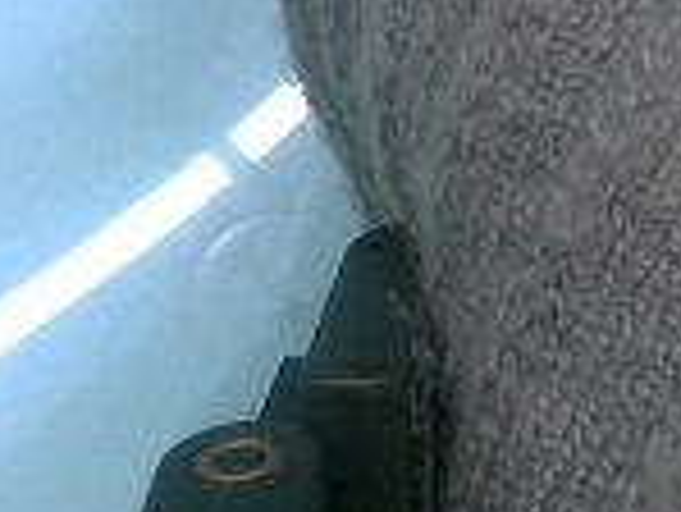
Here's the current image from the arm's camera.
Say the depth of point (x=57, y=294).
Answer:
Looks like 0.158 m.
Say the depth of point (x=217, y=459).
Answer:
Looks like 0.078 m.
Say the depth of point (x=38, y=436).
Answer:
Looks like 0.154 m.
